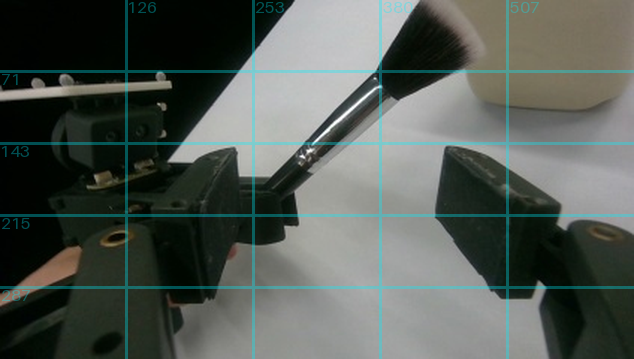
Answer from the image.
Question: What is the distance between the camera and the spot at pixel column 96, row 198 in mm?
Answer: 158 mm

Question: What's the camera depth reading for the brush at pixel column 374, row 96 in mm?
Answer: 115 mm

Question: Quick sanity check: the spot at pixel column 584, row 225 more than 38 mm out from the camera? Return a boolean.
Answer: True

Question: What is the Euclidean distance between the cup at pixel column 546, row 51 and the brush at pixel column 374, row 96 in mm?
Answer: 108 mm

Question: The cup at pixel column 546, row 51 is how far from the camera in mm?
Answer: 158 mm

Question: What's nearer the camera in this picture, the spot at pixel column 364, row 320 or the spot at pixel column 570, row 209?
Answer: The spot at pixel column 570, row 209

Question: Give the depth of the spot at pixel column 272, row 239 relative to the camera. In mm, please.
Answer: 150 mm

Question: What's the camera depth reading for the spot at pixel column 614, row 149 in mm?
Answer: 163 mm

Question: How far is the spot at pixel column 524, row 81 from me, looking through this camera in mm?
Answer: 182 mm

